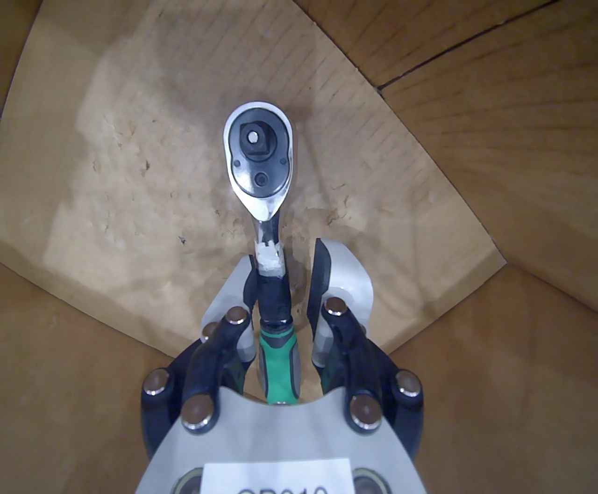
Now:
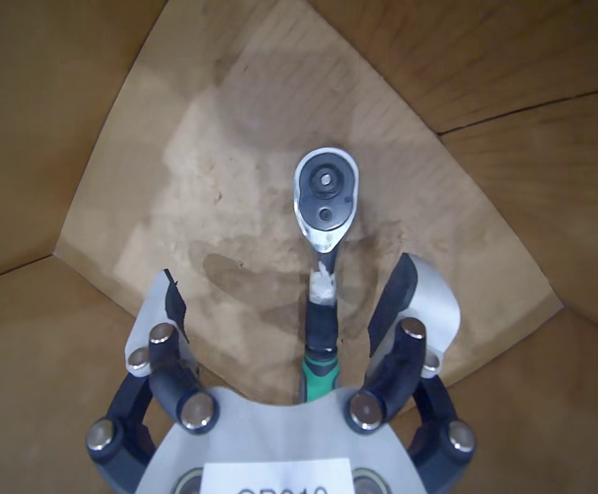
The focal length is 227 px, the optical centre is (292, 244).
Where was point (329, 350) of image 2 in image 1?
[283, 321]
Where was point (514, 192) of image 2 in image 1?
[453, 146]
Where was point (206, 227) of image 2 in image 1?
[137, 201]
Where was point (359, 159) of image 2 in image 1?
[297, 116]
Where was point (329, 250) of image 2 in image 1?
[269, 217]
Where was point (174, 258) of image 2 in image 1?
[107, 239]
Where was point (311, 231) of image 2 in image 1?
[248, 198]
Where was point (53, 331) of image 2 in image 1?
out of view
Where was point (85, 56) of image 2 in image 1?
out of view
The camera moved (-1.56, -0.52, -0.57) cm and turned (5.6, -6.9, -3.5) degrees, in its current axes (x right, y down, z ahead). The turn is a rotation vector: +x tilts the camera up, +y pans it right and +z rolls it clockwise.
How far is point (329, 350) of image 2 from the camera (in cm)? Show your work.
Same point in image 1: (283, 321)
Lens distortion: small
Without the rotation = (283, 321) rotated by (-5.6, 6.9, 3.5) degrees = (305, 347)
Disparity in x = 305 − 329 = -24 px
Pixels from centre = 305 − 292 = 13 px
Depth = (focal length × move right − pixels from centre × move ahead) / disparity = (227 × (-1.56) − 13 × (-0.57)) / (-24) = (-354.12 − (-7.41)) / (-24) = -346.71 / (-24) = 14.4 cm
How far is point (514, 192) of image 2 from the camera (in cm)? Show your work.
Same point in image 1: (453, 146)
Lens distortion: too large to triangulate
Depth ≈ 9.2 cm
